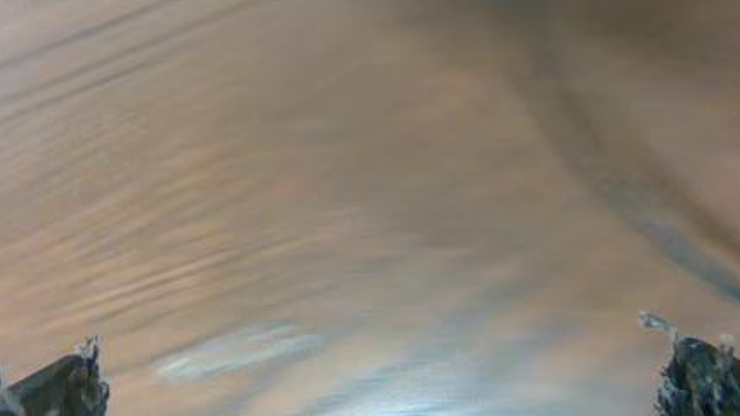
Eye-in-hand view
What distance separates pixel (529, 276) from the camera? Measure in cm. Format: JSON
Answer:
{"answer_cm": 21.9}
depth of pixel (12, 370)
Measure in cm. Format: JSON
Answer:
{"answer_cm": 30.4}
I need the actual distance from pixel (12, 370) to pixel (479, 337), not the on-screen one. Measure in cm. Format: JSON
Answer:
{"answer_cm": 25.4}
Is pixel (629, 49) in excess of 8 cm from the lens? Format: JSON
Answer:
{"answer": true}
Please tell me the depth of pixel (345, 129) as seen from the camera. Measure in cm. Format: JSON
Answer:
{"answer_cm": 24.5}
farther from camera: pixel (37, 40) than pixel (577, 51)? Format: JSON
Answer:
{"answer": true}
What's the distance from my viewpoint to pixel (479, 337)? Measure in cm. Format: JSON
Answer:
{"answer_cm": 22.5}
